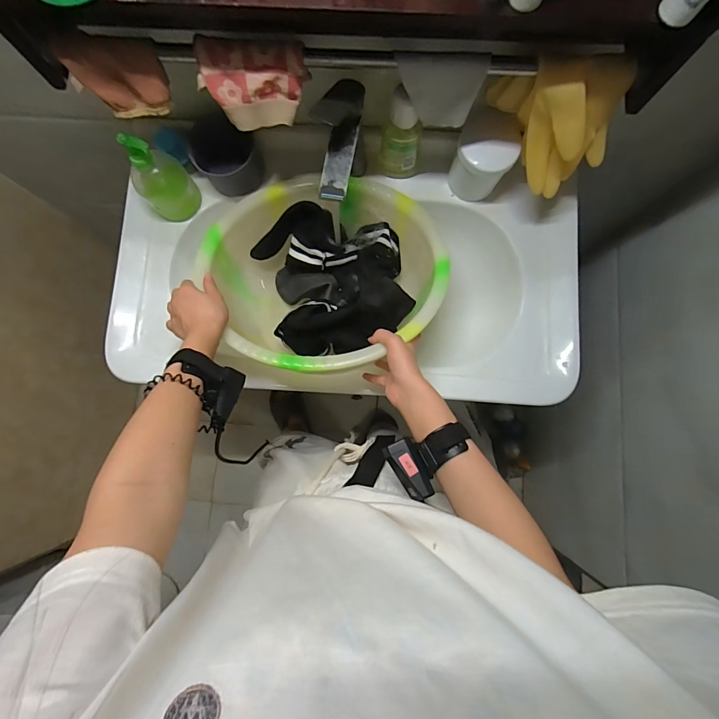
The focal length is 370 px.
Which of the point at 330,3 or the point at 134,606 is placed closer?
the point at 134,606

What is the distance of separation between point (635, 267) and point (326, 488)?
88.0 centimetres

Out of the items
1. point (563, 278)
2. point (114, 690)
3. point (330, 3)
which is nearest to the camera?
point (114, 690)

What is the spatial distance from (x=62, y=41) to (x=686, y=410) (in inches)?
44.87

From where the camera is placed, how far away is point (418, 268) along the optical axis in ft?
2.139

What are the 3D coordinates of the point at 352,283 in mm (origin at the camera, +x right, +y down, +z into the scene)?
(-12, -137, 671)

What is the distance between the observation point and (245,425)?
142.3 centimetres

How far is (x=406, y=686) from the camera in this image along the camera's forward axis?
0.191 m

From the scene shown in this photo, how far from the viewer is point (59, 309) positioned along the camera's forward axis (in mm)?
1041

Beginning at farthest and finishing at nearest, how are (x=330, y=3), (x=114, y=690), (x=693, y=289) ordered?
(x=693, y=289)
(x=330, y=3)
(x=114, y=690)

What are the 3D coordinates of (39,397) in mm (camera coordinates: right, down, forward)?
(-877, 105, 1020)

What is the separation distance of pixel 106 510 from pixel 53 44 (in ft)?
1.778

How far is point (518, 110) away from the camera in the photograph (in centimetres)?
52.0

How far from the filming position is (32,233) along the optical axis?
0.929 meters

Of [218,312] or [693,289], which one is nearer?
[218,312]

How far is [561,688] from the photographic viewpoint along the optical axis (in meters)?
0.196

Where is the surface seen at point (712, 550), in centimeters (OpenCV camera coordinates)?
(61.8, 33.4, 65.1)

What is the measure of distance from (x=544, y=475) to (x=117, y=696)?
1.286 m

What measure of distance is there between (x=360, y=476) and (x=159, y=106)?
55.5cm

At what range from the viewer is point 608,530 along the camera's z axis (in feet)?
3.013

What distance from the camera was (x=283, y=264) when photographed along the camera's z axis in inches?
27.40

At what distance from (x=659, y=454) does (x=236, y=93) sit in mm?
1003

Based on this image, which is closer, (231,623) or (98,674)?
(98,674)
